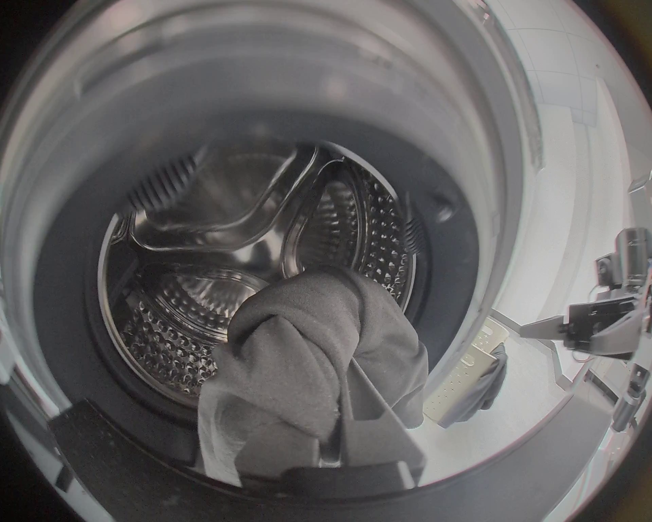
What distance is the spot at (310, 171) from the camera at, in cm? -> I'd say 31.3 cm.
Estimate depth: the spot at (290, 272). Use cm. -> Estimated at 35.4 cm.
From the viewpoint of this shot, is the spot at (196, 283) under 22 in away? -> yep
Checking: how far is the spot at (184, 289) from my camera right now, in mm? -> The depth is 294 mm.
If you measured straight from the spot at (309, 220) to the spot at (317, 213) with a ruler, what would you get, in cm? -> Roughly 2.6 cm in a straight line.
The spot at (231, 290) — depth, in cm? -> Roughly 33.1 cm from the viewpoint.
